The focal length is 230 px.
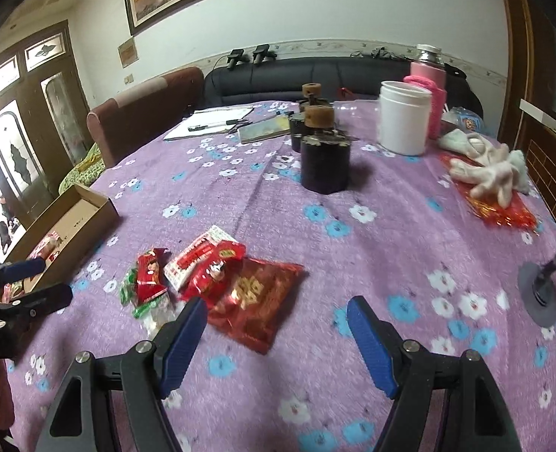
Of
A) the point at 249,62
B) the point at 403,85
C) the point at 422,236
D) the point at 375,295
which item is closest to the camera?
the point at 375,295

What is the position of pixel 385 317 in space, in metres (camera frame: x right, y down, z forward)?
(0.078, 0.065, 0.146)

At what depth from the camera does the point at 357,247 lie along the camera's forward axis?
19.6 cm

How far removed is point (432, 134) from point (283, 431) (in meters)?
0.466

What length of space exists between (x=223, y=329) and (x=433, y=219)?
21.5cm

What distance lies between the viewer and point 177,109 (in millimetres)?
1420

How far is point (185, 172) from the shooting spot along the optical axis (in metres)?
0.347

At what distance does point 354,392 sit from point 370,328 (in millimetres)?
69

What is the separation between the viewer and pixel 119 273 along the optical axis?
0.208m

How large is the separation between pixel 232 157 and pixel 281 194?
14.7 centimetres

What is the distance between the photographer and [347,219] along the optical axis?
222 mm

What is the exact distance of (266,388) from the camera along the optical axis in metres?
0.122

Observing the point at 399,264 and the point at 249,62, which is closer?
the point at 399,264

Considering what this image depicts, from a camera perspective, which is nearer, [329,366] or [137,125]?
[329,366]

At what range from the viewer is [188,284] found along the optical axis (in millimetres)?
186

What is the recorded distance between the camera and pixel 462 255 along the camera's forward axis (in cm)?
15.9

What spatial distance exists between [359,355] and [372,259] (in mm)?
84

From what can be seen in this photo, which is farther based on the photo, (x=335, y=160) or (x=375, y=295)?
(x=335, y=160)

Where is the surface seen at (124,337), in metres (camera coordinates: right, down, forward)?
(-0.135, 0.096, 0.153)

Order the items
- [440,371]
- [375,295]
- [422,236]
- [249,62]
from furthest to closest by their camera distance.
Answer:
[249,62] → [422,236] → [375,295] → [440,371]

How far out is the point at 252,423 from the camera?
10.5 centimetres

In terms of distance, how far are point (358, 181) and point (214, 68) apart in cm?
181.4

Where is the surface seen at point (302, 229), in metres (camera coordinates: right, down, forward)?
(0.024, 0.003, 0.221)
